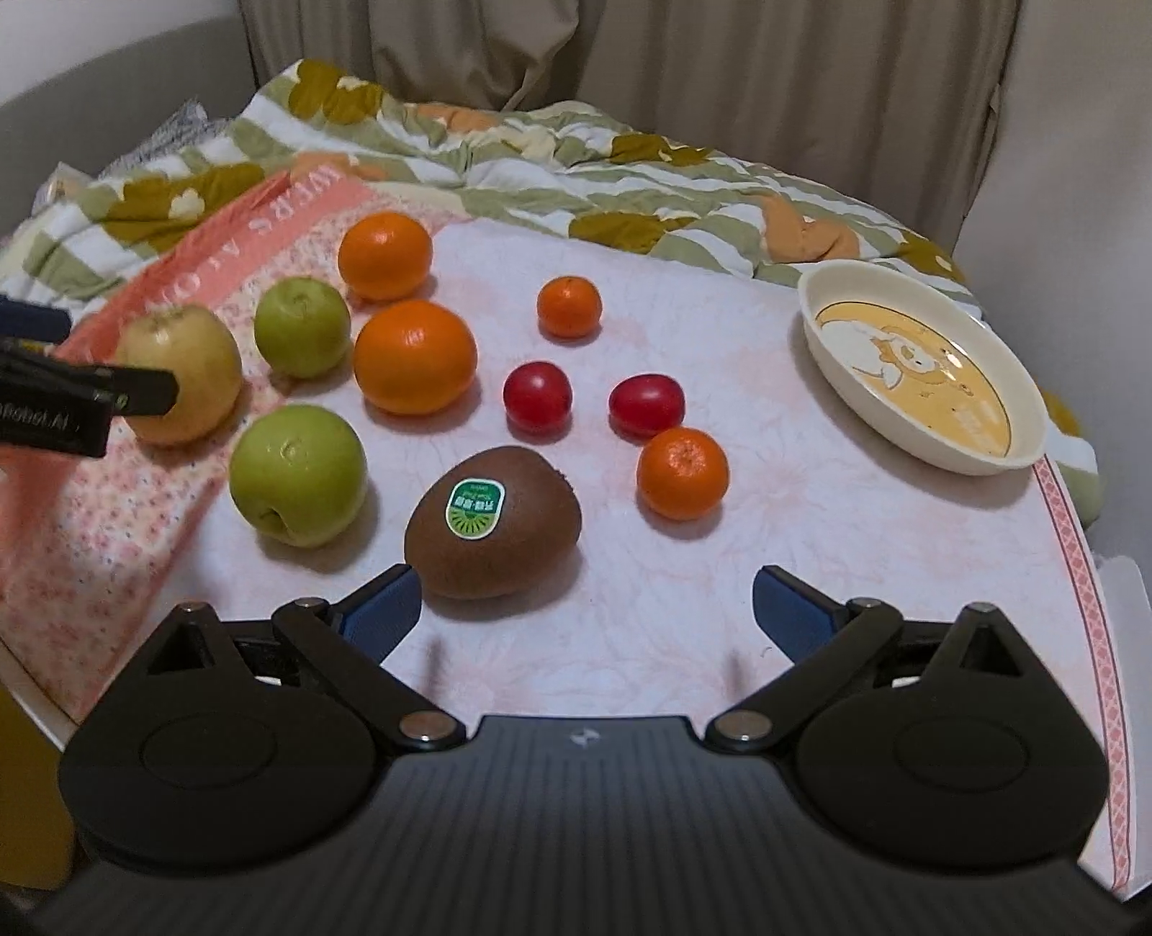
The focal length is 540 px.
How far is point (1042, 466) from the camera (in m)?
0.268
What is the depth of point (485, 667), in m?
0.172
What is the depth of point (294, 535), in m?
0.173
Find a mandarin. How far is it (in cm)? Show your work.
Pixel: (682, 474)
Endpoints: (683, 427), (683, 522)
Apparent size = 522 - 427 = 95 px
True size ≈ 3.8 cm
Distance from the camera = focal length · true size / apparent size = 540 · 3.8 / 95 = 21.6 cm
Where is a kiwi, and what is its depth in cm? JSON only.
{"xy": [494, 520], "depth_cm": 16.7}
